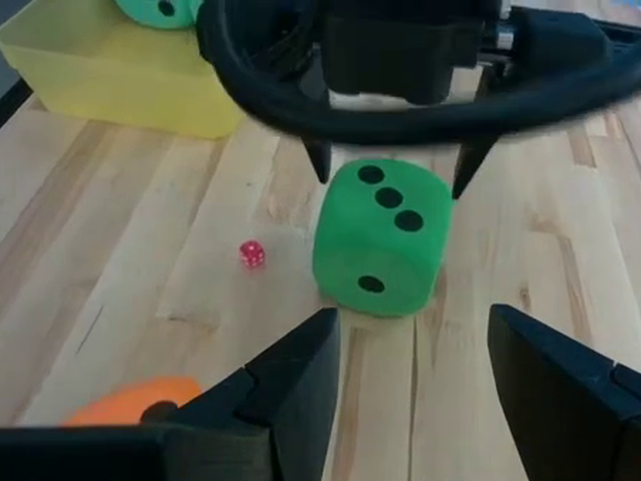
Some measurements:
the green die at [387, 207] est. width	0.076 m
